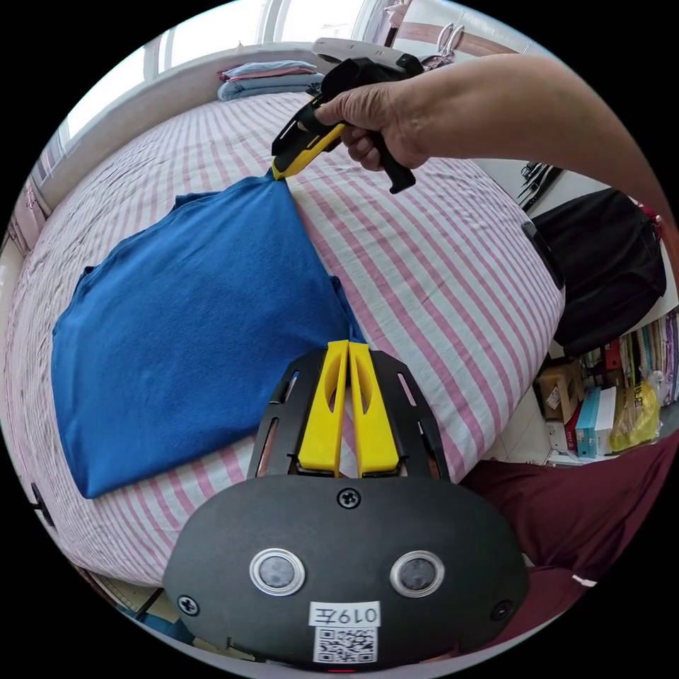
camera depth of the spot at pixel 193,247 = 0.213 meters
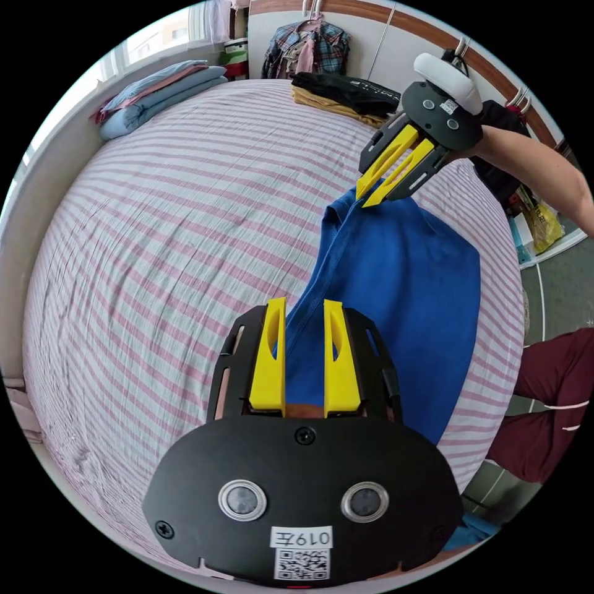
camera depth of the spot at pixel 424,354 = 0.240 meters
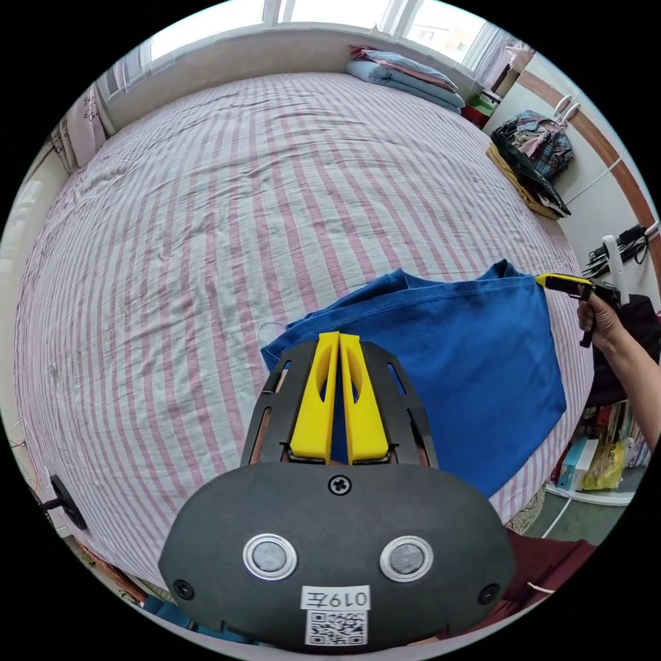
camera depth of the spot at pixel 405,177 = 0.289 meters
